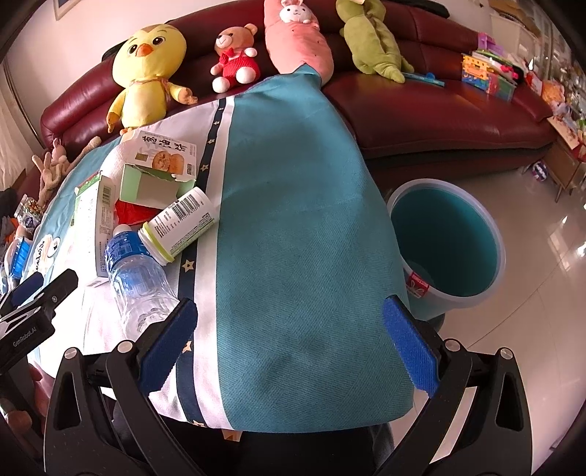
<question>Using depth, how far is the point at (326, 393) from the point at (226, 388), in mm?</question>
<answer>86 mm</answer>
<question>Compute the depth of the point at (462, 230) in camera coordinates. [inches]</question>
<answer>13.8 in</answer>
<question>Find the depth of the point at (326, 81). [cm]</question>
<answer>67.5 cm</answer>
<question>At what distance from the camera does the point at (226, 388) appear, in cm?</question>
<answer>15.9 cm</answer>
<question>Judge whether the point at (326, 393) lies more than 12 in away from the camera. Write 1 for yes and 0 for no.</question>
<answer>0</answer>
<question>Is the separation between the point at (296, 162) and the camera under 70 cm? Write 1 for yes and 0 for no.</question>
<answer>1</answer>
